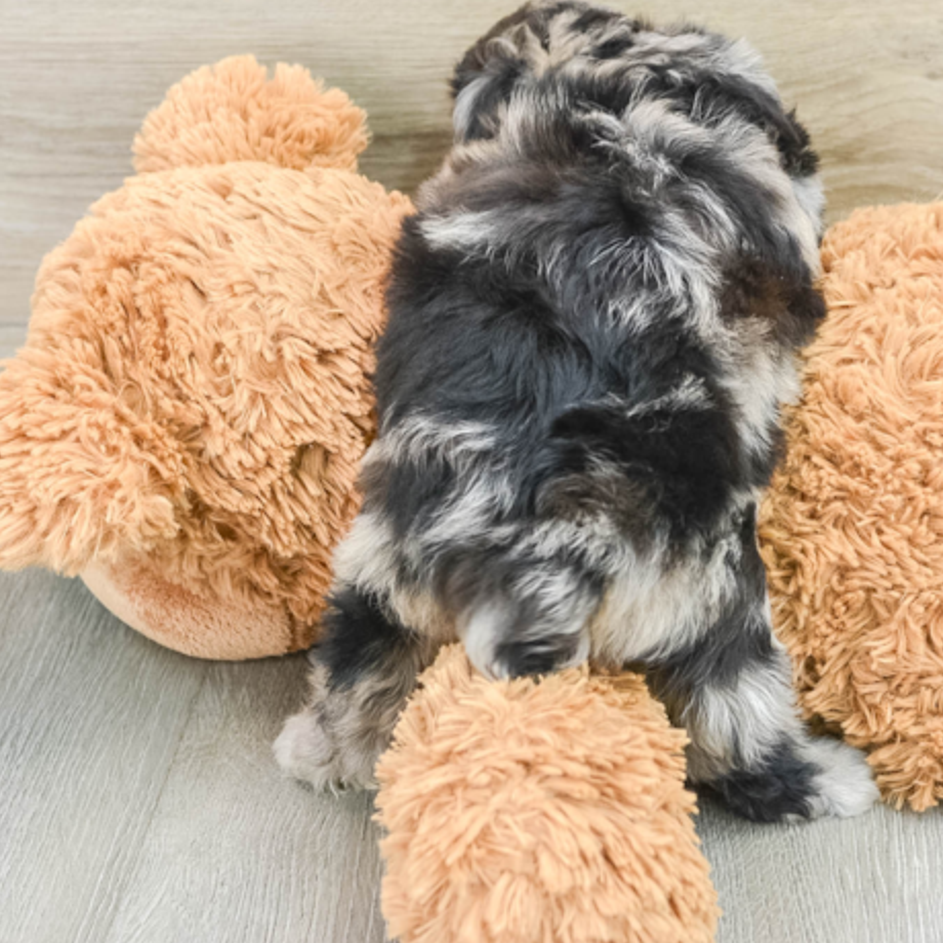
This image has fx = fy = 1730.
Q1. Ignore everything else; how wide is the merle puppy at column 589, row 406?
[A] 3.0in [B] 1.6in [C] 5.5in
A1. C

